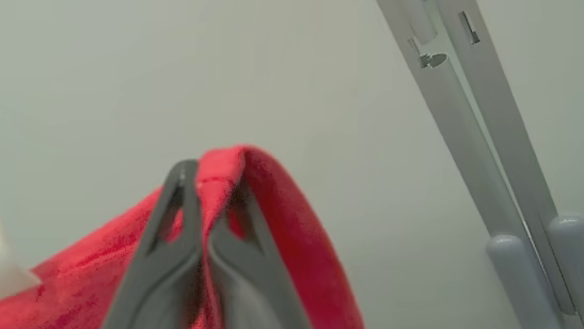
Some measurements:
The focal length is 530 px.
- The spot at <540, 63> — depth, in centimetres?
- 55.2 cm
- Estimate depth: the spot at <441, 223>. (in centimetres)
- 67.5 cm
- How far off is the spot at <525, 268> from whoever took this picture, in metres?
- 0.662 m
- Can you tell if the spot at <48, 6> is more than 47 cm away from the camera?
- Yes
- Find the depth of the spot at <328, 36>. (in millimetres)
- 566 mm
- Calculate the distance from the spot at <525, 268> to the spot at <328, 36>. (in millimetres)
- 349 mm
